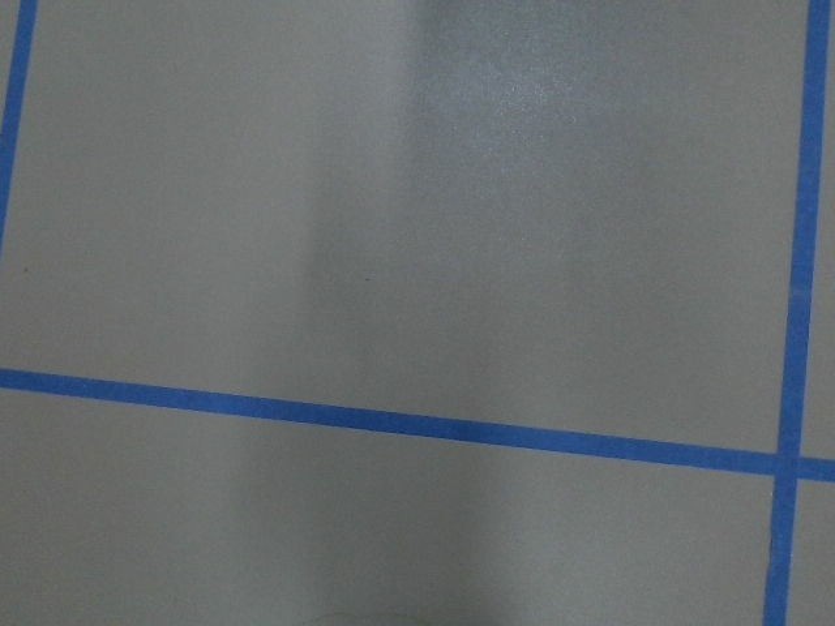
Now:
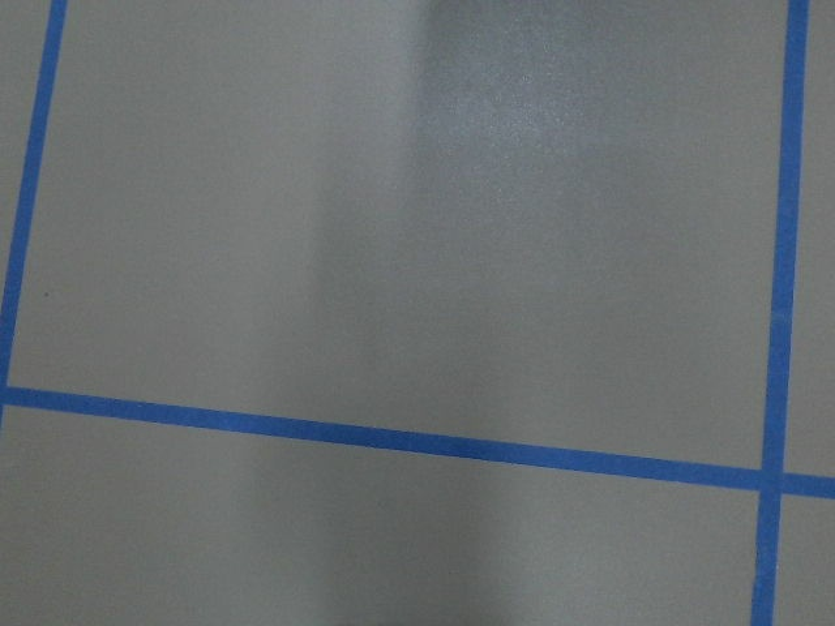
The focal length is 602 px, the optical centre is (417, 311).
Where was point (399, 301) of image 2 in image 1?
[398, 277]
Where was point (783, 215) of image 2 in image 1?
[804, 186]
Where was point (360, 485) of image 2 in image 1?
[357, 470]
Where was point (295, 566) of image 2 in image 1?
[289, 554]
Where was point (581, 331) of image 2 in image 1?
[589, 309]
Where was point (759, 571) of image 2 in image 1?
[774, 559]
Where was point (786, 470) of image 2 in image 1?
[803, 454]
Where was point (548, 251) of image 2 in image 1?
[555, 223]
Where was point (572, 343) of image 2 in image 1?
[579, 321]
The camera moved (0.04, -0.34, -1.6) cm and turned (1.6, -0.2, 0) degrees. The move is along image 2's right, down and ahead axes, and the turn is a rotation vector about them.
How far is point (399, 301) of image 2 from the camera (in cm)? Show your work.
Same point in image 1: (398, 277)
Lens distortion: small
Corrected for the turn = (398, 277) rotated by (-1.6, 0.2, 0) degrees = (400, 294)
Disparity in y = 294 − 301 = -7 px, too small to triangulate
Depth ≈ 31.4 cm
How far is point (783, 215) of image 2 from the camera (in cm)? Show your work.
Same point in image 1: (804, 186)
Lens distortion: small
Corrected for the turn = (804, 186) rotated by (-1.6, 0.2, 0) degrees = (805, 203)
Disparity in x = 805 − 783 = 22 px
Pixels from centre = 805 − 417 = 388 px
Depth = (focal length × move right − pixels from centre × move ahead) / disparity = (602 × 0.04 − 388 × (-1.6)) / 22 = (24.08 − (-620.8)) / 22 = 644.88 / 22 = 29.3 cm
